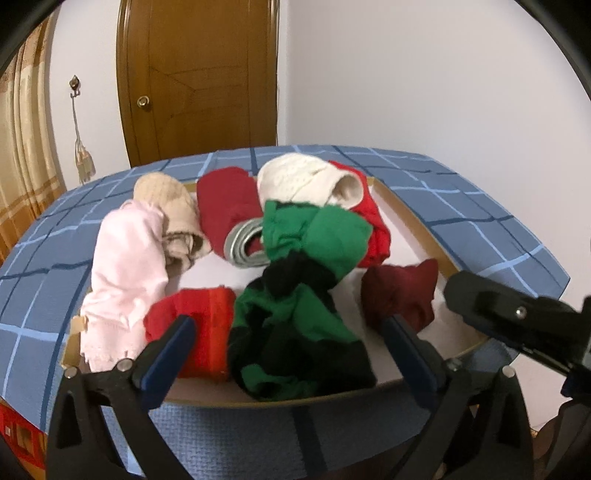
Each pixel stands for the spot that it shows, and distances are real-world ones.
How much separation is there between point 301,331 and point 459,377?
75 mm

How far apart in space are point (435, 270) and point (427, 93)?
0.662 meters

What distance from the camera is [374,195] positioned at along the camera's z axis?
1.001 ft

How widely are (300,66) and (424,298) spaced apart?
1489 mm

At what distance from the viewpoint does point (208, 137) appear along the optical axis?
1.155 m

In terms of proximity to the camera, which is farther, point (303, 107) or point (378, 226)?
point (303, 107)

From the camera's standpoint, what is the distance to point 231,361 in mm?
106

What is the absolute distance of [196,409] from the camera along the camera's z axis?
0.107 meters

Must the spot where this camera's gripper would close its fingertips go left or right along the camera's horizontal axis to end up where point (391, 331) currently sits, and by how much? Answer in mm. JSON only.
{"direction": "right", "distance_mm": 50}

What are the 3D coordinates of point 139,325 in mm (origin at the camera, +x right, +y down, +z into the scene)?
(-101, 49, 123)

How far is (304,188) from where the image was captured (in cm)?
15.3

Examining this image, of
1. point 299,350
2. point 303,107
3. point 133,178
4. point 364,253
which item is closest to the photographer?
point 299,350

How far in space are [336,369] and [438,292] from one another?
14.4 centimetres

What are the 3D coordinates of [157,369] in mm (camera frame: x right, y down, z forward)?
(-50, 45, 68)

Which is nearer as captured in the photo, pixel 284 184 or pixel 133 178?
pixel 284 184

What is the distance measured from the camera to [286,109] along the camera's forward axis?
1.278m

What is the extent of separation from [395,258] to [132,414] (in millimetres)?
239

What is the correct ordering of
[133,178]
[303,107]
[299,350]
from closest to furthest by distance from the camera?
1. [299,350]
2. [133,178]
3. [303,107]

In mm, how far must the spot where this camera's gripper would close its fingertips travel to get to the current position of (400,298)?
74

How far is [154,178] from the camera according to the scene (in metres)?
0.204

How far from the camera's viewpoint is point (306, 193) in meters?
0.152

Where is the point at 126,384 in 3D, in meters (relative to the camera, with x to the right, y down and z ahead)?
(-0.057, 0.046, 0.053)

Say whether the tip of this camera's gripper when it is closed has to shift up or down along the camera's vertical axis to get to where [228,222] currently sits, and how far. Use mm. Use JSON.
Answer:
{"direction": "up", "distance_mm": 61}

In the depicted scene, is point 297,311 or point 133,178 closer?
point 297,311

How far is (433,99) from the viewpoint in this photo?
0.461m

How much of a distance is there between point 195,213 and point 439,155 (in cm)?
70.3

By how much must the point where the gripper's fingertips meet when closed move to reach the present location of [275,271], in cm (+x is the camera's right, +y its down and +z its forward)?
(-0.8, -2.4, 0.2)
